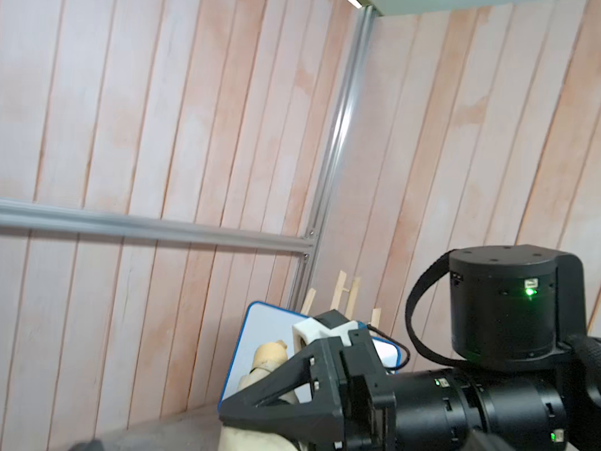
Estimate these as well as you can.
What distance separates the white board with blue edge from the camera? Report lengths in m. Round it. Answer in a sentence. From where the picture was taken, the white board with blue edge is about 0.72 m away.
